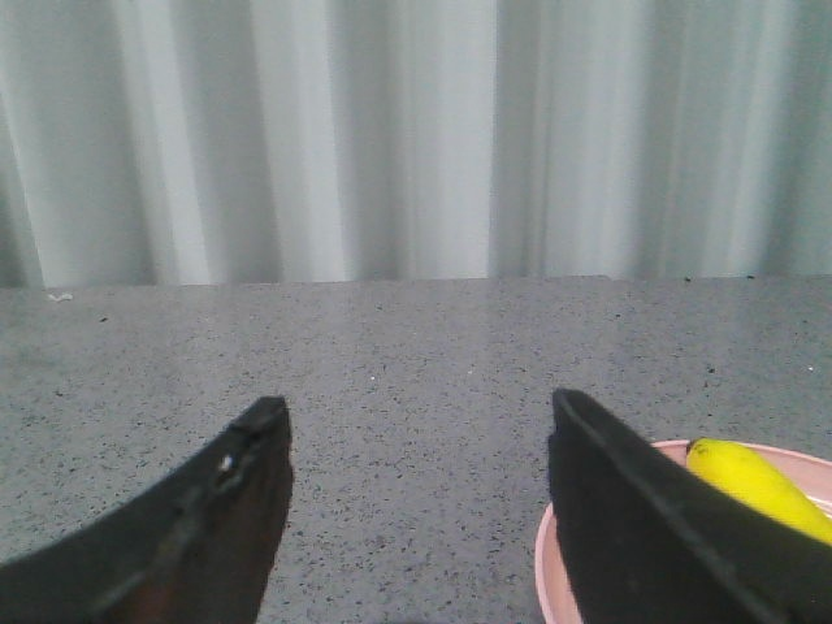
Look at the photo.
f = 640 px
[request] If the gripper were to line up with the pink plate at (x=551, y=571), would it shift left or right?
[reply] right
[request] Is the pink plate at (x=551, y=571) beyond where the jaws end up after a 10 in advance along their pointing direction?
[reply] No.
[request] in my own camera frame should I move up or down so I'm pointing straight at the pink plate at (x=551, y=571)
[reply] down
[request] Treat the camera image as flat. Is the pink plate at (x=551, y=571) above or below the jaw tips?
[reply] Below.
